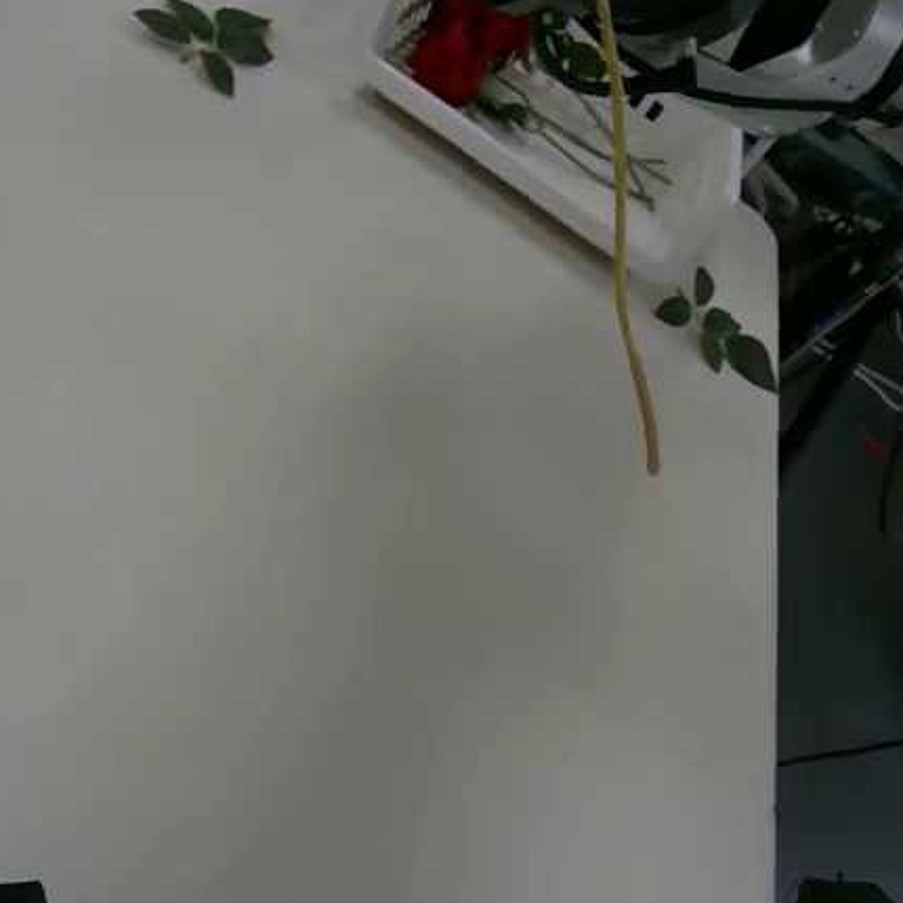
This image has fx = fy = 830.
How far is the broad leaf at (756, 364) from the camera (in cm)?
84.2
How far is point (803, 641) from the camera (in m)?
1.936
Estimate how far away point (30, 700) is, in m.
0.327
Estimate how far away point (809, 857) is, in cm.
156.9
